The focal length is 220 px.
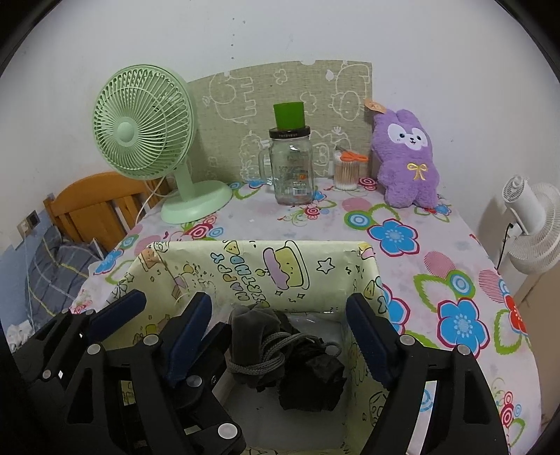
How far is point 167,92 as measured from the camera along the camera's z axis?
22.9cm

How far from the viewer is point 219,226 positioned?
0.37 metres

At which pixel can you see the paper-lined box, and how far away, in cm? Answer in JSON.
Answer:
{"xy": [266, 270], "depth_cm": 16.8}

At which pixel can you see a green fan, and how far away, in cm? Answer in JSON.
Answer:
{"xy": [147, 122], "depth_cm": 24.4}

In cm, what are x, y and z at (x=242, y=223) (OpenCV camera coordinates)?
(-6.3, -2.9, 37.2)

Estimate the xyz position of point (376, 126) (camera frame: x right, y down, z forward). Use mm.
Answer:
(200, -230, 363)

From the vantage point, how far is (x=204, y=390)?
0.07 meters

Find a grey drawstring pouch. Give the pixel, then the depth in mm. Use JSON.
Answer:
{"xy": [259, 343], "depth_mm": 141}

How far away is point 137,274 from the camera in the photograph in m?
0.16

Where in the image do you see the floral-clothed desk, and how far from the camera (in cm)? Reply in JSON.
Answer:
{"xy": [438, 251], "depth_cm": 25.3}

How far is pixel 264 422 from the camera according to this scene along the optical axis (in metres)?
0.12

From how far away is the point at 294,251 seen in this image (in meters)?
0.16

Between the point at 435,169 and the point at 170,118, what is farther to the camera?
the point at 435,169

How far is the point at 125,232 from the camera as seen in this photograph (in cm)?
70.2

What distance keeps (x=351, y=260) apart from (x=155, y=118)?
319 mm

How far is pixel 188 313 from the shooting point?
0.294 feet

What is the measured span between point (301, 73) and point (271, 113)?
0.12 m

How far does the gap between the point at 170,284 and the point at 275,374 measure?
5.14 inches

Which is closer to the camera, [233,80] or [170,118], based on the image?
[170,118]

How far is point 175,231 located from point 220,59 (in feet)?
1.30

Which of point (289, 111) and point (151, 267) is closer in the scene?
point (151, 267)
